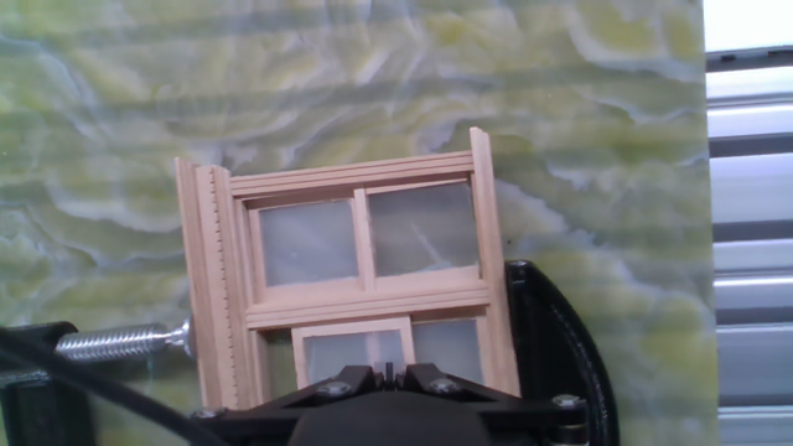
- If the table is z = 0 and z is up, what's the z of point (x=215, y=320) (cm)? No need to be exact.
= 2
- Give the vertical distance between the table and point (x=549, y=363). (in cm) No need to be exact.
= 2
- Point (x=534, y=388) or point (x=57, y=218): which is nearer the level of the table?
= point (x=57, y=218)
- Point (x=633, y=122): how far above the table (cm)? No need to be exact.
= 0
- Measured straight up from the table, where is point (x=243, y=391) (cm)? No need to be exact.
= 2
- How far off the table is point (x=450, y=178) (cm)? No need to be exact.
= 2
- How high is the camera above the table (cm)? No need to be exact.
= 27
